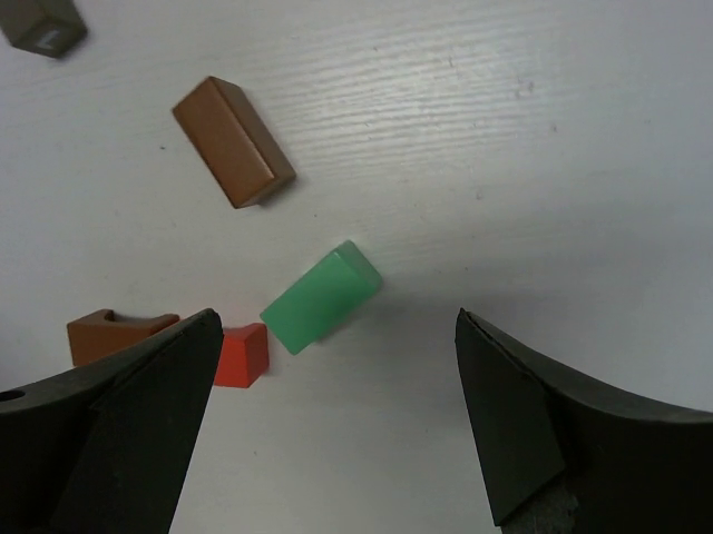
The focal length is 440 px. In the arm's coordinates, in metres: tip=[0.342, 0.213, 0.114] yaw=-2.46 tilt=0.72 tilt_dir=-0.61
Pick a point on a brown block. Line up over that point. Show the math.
Brown block: at (224, 127)
Spot straight below the gripper: (387, 269)
Error right in the picture ≈ -0.077 m
Error up in the picture ≈ 0.074 m
Picture right, in the arm's axes = (cos(yaw), sin(yaw)) = (cos(-2.46), sin(-2.46)) = (-0.777, -0.630)
Picture up, in the arm's axes = (-sin(yaw), cos(yaw)) = (0.630, -0.777)
Move = error right * picture right + error up * picture up = -0.077 * (-0.777, -0.630) + 0.074 * (0.630, -0.777) = (0.106, -0.009) m
Goal = tip + move = (0.342, 0.213) + (0.106, -0.009) = (0.448, 0.204) m
Length of the move = sqrt(0.106^2 + (-0.009)^2) = 0.106 m
Lined up already (within 0.02 m)? 0.106 >= 0.02, so no
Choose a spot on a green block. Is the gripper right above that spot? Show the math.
Green block: at (342, 280)
Spot straight below the gripper: (387, 269)
Error right in the picture ≈ -0.018 m
Error up in the picture ≈ -0.001 m
Picture right, in the arm's axes = (cos(yaw), sin(yaw)) = (cos(-2.46), sin(-2.46)) = (-0.777, -0.630)
Picture up, in the arm's axes = (-sin(yaw), cos(yaw)) = (0.630, -0.777)
Move = error right * picture right + error up * picture up = -0.018 * (-0.777, -0.630) + (-0.001) * (0.630, -0.777) = (0.013, 0.012) m
Goal = tip + move = (0.342, 0.213) + (0.013, 0.012) = (0.355, 0.225) m
Length of the move = sqrt(0.013^2 + 0.012^2) = 0.018 m
Lined up (within 0.02 m)? 0.018 < 0.02, so yes
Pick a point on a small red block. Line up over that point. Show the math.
Small red block: at (243, 362)
Spot straight below the gripper: (387, 269)
Error right in the picture ≈ -0.075 m
Error up in the picture ≈ -0.051 m
Picture right, in the arm's axes = (cos(yaw), sin(yaw)) = (cos(-2.46), sin(-2.46)) = (-0.777, -0.630)
Picture up, in the arm's axes = (-sin(yaw), cos(yaw)) = (0.630, -0.777)
Move = error right * picture right + error up * picture up = -0.075 * (-0.777, -0.630) + (-0.051) * (0.630, -0.777) = (0.026, 0.087) m
Goal = tip + move = (0.342, 0.213) + (0.026, 0.087) = (0.368, 0.300) m
Length of the move = sqrt(0.026^2 + 0.087^2) = 0.091 m
Lined up already (within 0.02 m)? 0.091 >= 0.02, so no
